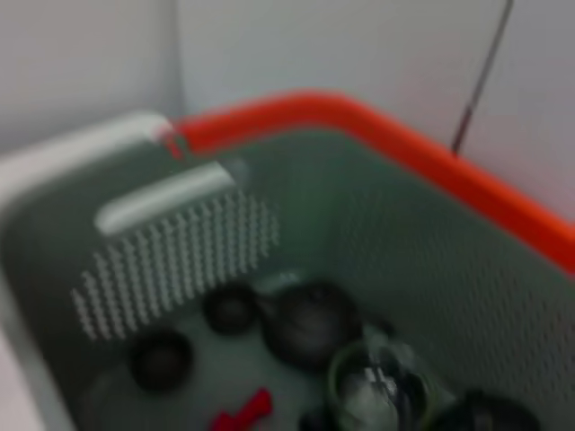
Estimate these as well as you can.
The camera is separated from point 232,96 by 0.629 meters.
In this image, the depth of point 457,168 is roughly 0.337 meters.
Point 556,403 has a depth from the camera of 0.355 meters.
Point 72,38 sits 0.626 meters from the camera.
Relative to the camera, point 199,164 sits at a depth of 0.372 meters.
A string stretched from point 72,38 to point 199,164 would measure 0.358 meters.
